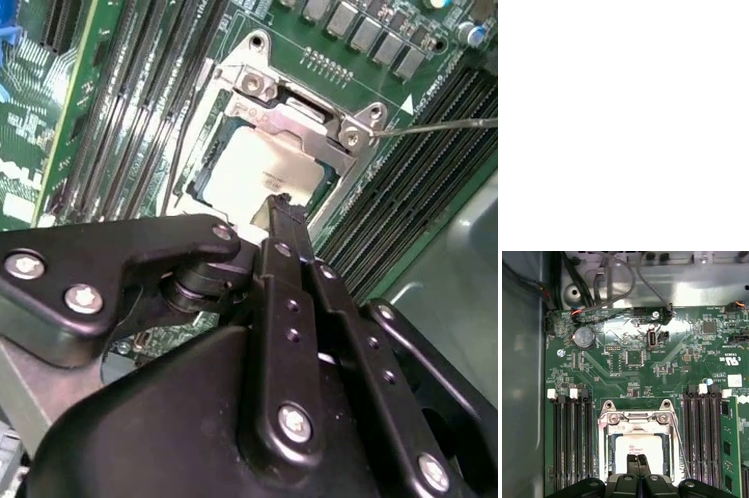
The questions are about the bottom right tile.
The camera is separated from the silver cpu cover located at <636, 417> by 189 mm.
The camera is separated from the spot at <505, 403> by 140 mm.
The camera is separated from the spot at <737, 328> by 201 mm.
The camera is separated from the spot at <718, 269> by 220 mm.
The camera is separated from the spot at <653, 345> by 190 mm.
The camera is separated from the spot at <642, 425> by 188 mm.
